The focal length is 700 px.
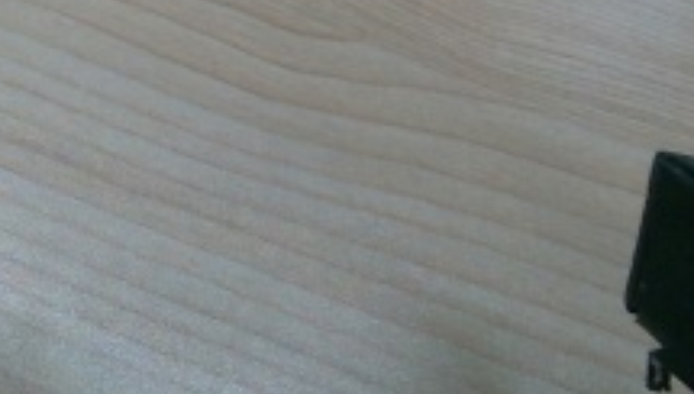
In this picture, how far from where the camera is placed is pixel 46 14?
138mm

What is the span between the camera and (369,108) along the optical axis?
0.147 meters

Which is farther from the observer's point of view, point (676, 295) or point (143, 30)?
point (143, 30)

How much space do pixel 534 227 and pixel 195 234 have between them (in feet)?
0.216

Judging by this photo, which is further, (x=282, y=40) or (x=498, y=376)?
(x=282, y=40)

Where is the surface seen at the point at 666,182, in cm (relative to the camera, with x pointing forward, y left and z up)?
(9.1, -3.8, 0.2)

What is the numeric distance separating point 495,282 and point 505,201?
0.018m

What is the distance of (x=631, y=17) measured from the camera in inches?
7.04

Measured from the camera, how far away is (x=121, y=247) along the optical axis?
4.75 inches

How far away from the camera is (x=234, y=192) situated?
0.430ft

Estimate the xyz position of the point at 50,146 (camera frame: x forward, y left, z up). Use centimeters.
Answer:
(12.5, 5.6, 0.9)

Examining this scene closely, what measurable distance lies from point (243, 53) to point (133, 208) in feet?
0.140

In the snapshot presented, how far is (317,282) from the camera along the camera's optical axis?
127 millimetres

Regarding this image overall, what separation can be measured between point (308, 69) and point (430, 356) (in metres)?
0.063

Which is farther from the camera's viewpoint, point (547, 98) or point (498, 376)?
point (547, 98)

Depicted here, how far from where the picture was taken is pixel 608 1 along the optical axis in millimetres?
180

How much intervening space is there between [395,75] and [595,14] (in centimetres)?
5.7

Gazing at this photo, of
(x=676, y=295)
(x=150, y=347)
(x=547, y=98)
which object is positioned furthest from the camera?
(x=547, y=98)

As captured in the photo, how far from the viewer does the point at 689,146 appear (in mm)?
164

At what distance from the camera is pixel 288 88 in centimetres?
14.5

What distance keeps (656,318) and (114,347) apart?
79 millimetres

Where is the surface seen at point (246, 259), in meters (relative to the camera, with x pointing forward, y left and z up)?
(0.126, 0.018, -0.011)

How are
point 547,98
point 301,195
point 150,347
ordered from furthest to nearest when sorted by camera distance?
point 547,98 > point 301,195 > point 150,347
